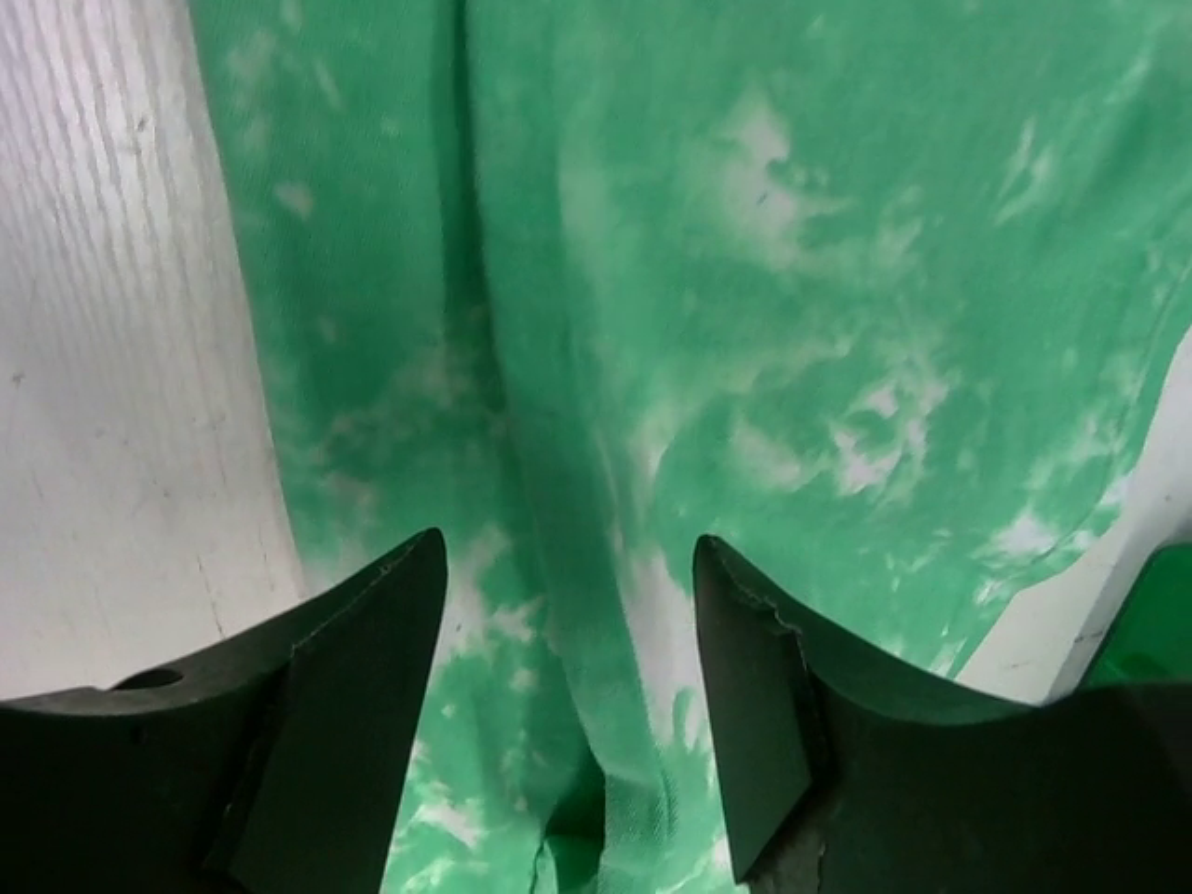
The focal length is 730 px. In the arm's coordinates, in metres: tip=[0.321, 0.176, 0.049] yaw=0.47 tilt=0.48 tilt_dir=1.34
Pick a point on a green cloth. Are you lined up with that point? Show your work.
Green cloth: pixel (809, 280)
Going straight down, the gripper lands at: (553, 514)
Offset right in the image ~ 0.061 m
Offset up in the image ~ 0.043 m
Image right, in the arm's axes = (cos(yaw), sin(yaw)) = (cos(0.47), sin(0.47)) = (0.892, 0.453)
Image up, in the arm's axes = (-sin(yaw), cos(yaw)) = (-0.453, 0.892)
Move = offset right * image right + offset up * image up = 0.061 * (0.892, 0.453) + 0.043 * (-0.453, 0.892) = (0.035, 0.066) m
New position = tip + move = (0.321, 0.176) + (0.035, 0.066) = (0.356, 0.242) m
Length of the move = sqrt(0.035**2 + 0.066**2) = 0.075 m
Lined up (within 0.02 m)? 0.075 >= 0.02, so no
